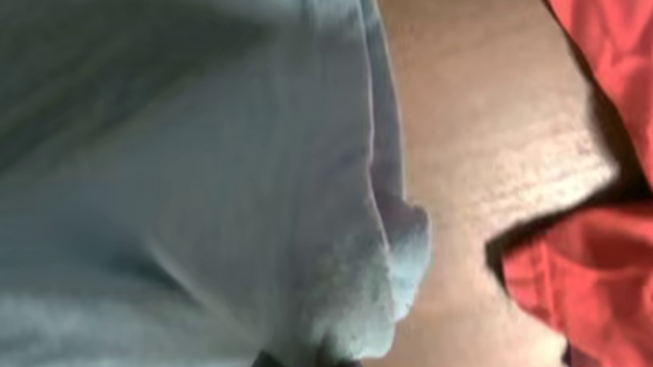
Compute the depth of point [203, 346] in camera coordinates. No need to be exact.
=> 23 cm
How far from the camera would you say point [465, 15] is? No need to be exact.
=> 20 cm
Check whether the distance from the camera to point [550, 290] exceeds 40 cm. Reply YES or NO.
=> NO
Please tell me the depth of point [650, 56] as seen from the camera. No need to be exact.
=> 20 cm
Along the viewing direction, how far away is point [531, 271]? No need to be exact.
=> 23 cm
Could you tell me how far apart point [203, 346] and point [650, 56] really are? No need to be exact.
=> 21 cm
Calculate the distance from point [472, 190] to point [531, 271]. No need to be exact.
=> 4 cm
Could you estimate how far point [472, 190] is from the camera? No need to be exact.
=> 23 cm
